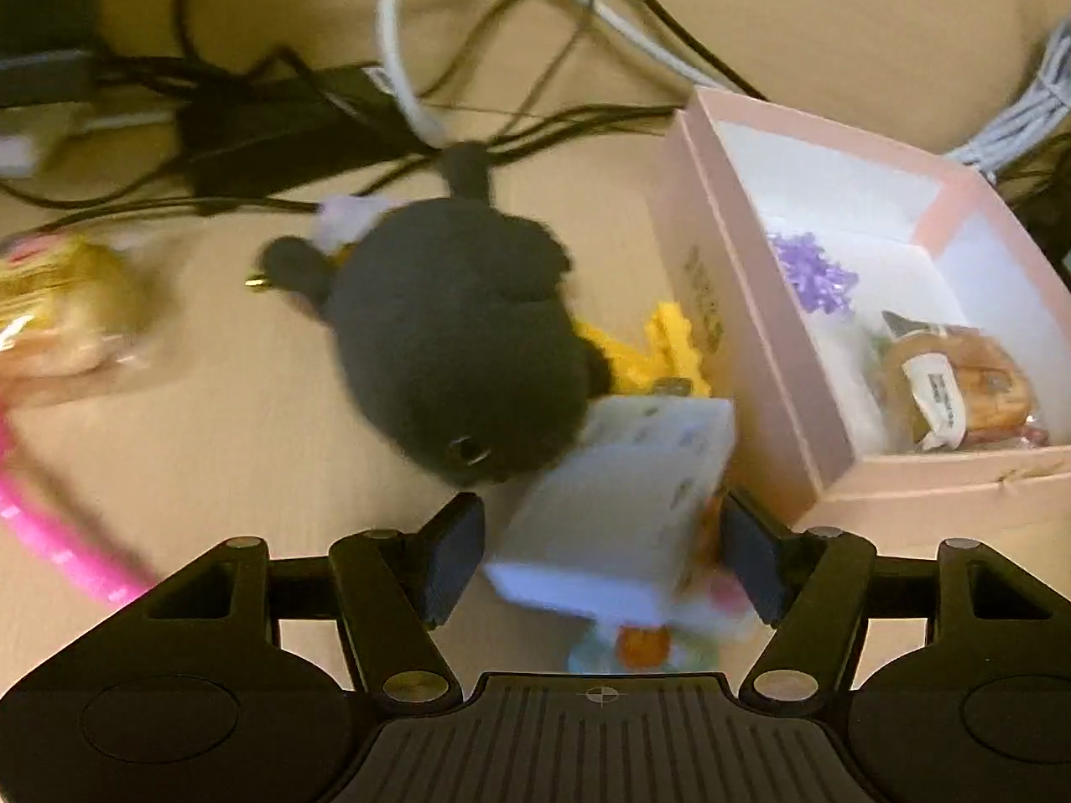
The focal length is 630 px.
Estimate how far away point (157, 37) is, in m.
0.238
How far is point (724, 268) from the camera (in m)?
0.228
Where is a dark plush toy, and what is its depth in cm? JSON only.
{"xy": [465, 357], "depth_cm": 14.6}
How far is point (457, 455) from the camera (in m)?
0.153
